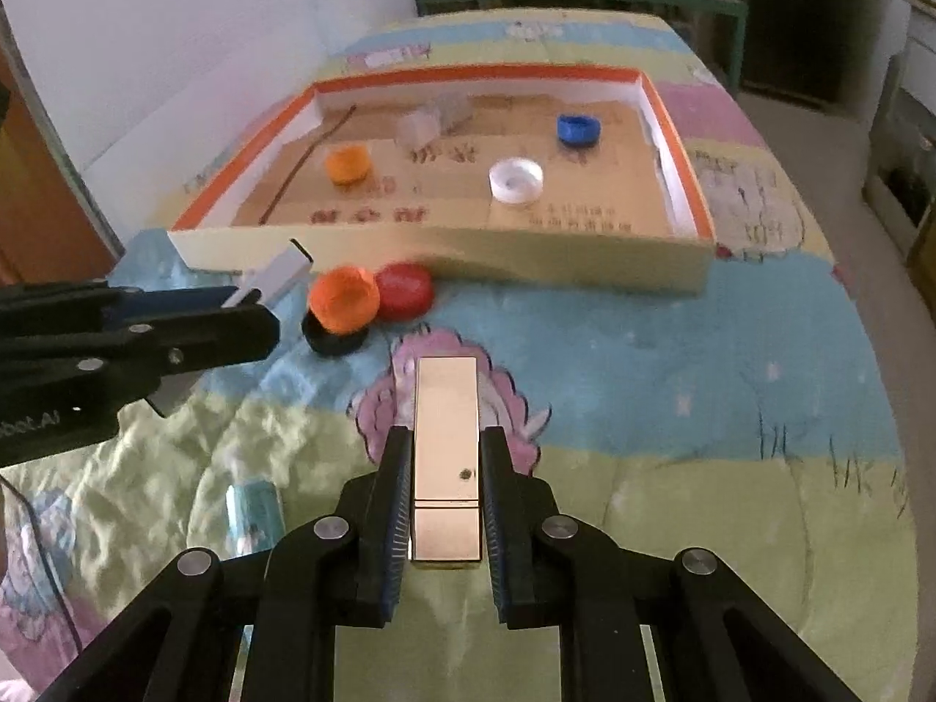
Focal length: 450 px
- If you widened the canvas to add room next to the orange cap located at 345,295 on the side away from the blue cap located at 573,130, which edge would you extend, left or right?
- Left
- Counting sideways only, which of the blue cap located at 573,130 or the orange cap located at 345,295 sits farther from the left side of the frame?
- The blue cap
